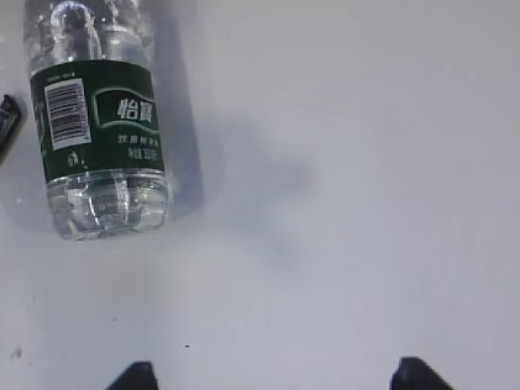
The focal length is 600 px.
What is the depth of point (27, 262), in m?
0.35
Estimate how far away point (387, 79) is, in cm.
35.7
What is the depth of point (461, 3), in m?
0.36
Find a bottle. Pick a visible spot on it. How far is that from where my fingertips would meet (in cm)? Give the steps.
Where the fingertips would meet: pixel (271, 377), depth: about 12.1 cm
Bottle: pixel (87, 30), depth: about 29.7 cm
Forward = object depth - fingertip depth = 29.7 - 12.1 = 17.6 cm
Right of the fingertips: about -9.1 cm
Down from the fingertips: about -13.3 cm
Total distance = sqrt(forward^2 + right^2 + down^2) = sqrt(17.6^2 + (-9.1)^2 + (-13.3)^2) = 23.9 cm
